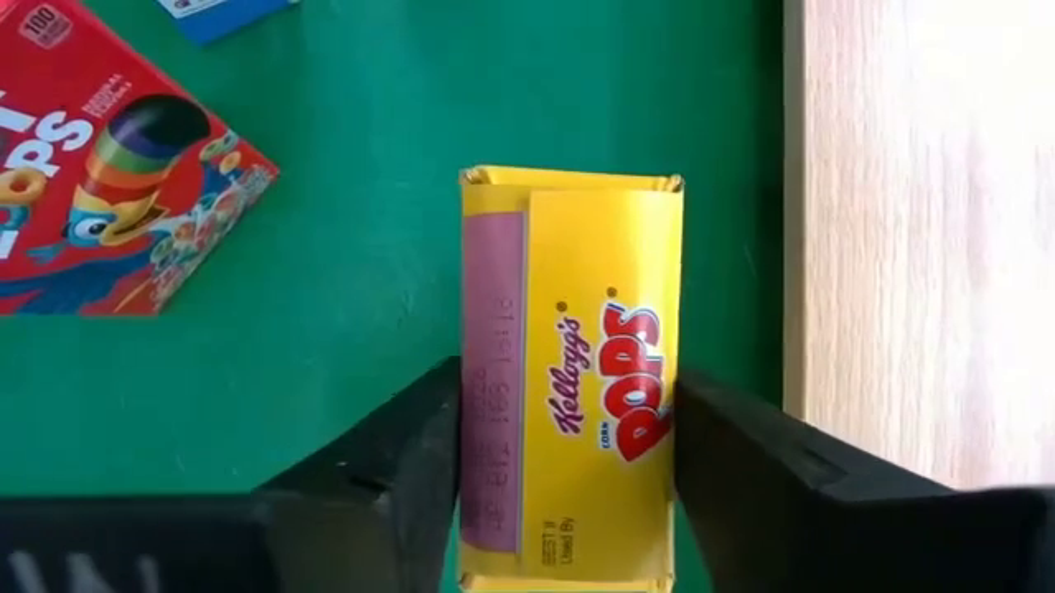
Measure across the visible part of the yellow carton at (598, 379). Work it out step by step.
Real size ~ 3.5 cm
Edge pixels: (463, 378), (673, 380)
Size in the image = sqrt((673 - 463)**2 + (380 - 378)**2) = 210 px
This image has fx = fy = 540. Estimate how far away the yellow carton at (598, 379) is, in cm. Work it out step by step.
Distance = focal length * real size / size in the image = 540 * 3.5 / 210 = 9.0 cm
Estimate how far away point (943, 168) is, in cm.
18.6
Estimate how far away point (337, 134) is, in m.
0.21
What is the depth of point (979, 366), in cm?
18.3
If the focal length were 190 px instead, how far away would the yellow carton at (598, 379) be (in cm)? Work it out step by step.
Distance = focal length * real size / size in the image = 190 * 3.5 / 210 = 3.2 cm
